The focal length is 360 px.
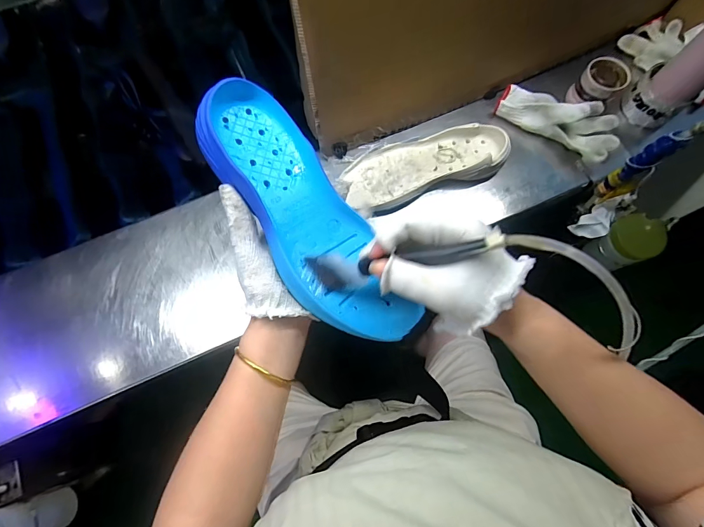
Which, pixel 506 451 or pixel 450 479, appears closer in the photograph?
pixel 450 479

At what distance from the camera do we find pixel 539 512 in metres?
0.208

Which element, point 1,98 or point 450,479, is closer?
point 450,479

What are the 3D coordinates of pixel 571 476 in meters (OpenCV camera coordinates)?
(0.138, 0.134, 0.235)

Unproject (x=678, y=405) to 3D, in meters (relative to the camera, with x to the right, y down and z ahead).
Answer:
(0.244, 0.106, 0.280)

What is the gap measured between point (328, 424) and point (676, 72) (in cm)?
70.2

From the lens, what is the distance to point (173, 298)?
1.765 ft

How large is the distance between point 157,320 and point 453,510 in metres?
0.473

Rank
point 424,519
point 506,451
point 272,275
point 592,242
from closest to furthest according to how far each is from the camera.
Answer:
1. point 424,519
2. point 506,451
3. point 272,275
4. point 592,242

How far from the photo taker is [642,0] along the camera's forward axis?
1.968ft

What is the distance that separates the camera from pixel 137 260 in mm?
553

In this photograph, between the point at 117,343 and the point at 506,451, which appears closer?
the point at 506,451

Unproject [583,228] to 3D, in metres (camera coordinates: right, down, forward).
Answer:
(0.412, -0.063, 0.658)

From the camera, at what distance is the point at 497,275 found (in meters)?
0.258

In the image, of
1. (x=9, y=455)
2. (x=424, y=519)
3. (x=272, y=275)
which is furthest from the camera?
(x=9, y=455)

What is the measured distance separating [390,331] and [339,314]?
4.8 cm

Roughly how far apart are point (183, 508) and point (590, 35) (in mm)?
861

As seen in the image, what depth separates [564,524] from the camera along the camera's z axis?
0.661 feet

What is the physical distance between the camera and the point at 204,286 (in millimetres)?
541

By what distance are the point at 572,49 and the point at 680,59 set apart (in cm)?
15.7

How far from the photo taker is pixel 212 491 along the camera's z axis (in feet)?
0.910

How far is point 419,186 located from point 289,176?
27.7 cm

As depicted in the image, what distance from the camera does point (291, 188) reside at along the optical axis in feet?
1.112
